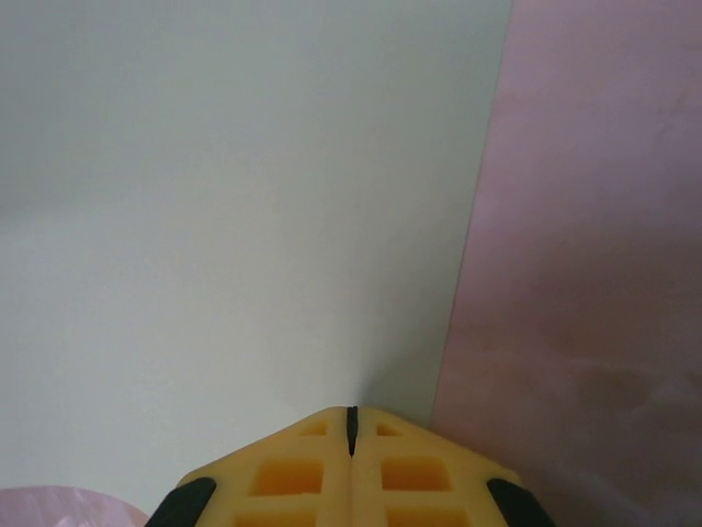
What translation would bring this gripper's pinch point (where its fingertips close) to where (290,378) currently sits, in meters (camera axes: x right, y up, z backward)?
(-0.016, 0.008, -0.014)

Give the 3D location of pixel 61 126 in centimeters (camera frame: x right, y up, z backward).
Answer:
(-11.1, 5.4, -16.4)

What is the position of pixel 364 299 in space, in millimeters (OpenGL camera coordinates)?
(3, -7, -91)

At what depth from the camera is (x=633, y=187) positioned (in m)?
0.06

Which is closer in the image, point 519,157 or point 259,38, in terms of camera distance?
point 519,157

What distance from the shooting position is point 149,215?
0.444 feet

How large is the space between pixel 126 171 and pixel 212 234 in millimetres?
47

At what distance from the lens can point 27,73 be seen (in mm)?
175

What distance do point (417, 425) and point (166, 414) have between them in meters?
0.10

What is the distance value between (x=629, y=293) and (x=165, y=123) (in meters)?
0.12

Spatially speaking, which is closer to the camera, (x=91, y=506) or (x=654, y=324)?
(x=654, y=324)

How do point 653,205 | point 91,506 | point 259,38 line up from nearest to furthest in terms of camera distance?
point 653,205 < point 259,38 < point 91,506

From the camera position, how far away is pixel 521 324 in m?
0.07

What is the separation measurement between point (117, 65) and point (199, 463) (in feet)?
0.42

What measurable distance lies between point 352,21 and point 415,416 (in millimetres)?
80

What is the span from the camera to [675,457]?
0.205 ft

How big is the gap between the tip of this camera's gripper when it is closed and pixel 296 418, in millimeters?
21

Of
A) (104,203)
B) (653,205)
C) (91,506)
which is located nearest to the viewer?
(653,205)

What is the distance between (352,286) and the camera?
0.304ft

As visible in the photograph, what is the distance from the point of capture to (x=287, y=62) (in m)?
0.10

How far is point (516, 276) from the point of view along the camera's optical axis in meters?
0.07

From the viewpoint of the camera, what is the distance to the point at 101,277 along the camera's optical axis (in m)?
0.16

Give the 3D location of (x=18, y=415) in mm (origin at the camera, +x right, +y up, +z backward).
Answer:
(-186, -82, -239)

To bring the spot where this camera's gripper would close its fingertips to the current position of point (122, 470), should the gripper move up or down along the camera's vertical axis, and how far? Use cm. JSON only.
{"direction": "down", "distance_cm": 4.5}

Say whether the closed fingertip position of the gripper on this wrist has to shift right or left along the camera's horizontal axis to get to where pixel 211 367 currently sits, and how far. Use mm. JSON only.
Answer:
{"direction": "left", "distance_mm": 42}

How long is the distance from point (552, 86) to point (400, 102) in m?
0.03

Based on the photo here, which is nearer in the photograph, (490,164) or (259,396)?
(490,164)
